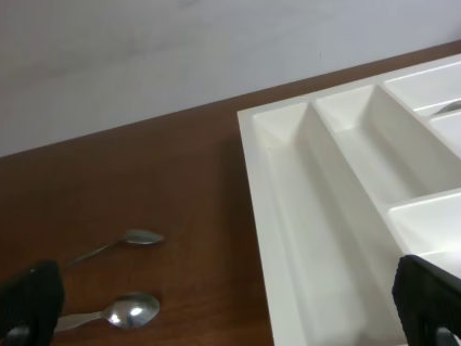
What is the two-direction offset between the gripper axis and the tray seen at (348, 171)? 10.4 cm right, then 8.1 cm down
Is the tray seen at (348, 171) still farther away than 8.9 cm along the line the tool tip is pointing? yes
